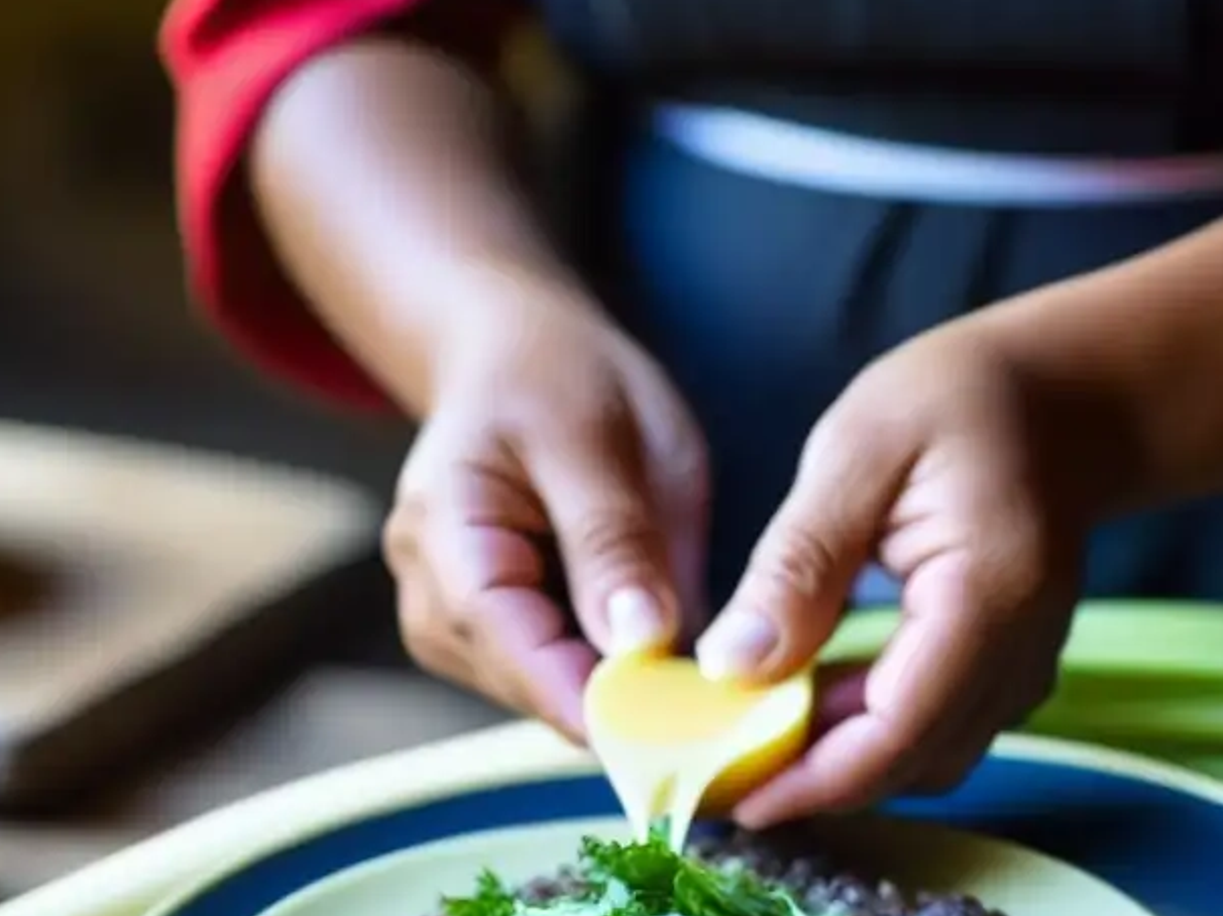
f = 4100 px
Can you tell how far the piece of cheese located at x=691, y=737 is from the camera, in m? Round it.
Approximately 0.99 m.
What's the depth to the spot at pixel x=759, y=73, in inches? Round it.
Approximately 48 in.
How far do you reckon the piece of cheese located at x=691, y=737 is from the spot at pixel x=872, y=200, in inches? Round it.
Approximately 11 in.
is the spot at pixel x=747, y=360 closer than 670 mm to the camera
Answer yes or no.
No.
